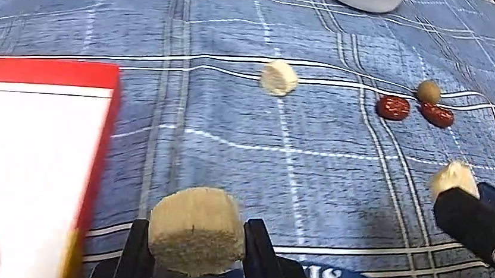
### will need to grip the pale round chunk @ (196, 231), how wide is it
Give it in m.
Approximately 0.029m

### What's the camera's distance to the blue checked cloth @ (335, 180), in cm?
Approximately 21.5cm

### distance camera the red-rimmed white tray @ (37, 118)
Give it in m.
Approximately 0.227m

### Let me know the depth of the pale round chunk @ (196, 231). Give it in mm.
Approximately 103mm

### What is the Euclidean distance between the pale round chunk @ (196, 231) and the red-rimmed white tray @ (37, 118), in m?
Approximately 0.167m

